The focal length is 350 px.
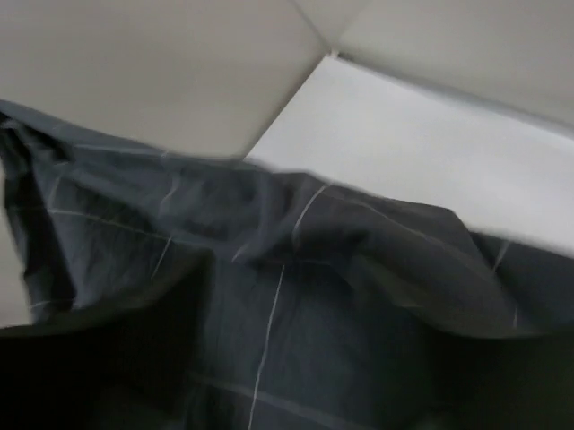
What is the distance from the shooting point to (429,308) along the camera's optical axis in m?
0.09

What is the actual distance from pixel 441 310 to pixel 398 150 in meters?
0.44

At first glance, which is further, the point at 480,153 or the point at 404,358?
the point at 480,153

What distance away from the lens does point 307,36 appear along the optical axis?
2.169 feet

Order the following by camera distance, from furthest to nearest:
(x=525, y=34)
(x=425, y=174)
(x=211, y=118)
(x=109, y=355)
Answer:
(x=211, y=118), (x=425, y=174), (x=525, y=34), (x=109, y=355)

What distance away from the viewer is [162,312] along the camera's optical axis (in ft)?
0.33

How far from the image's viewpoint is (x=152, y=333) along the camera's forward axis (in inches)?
3.68

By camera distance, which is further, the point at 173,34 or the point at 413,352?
the point at 173,34

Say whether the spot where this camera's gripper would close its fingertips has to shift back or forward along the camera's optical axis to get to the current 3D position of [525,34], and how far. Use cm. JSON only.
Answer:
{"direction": "forward", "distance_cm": 16.9}

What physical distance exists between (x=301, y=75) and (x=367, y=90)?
0.18 metres

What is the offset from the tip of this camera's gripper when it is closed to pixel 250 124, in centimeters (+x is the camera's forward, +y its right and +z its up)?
(55.2, -8.3, 19.3)

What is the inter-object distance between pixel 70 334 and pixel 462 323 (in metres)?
0.07

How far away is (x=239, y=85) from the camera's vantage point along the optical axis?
646mm

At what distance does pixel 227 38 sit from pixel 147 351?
603mm

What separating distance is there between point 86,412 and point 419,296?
8.0 centimetres

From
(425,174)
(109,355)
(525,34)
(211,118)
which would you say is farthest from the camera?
(211,118)

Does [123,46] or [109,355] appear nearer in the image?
[109,355]

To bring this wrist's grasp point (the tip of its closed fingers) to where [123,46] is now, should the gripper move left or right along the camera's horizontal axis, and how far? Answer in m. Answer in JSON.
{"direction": "left", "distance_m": 0.251}

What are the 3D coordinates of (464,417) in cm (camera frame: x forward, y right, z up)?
(6.2, 3.0, -3.7)

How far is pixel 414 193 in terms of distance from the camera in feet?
1.49

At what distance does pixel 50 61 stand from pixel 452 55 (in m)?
0.54

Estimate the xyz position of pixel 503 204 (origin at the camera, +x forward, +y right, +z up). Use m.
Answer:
(0.381, 0.227, 0.008)

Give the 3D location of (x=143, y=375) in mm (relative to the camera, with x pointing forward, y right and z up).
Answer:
(89, -39, -42)

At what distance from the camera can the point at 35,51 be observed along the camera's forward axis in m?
0.47

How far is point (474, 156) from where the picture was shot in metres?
0.42

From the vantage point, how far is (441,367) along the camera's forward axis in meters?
0.07

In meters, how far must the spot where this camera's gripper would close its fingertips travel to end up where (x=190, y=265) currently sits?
0.04
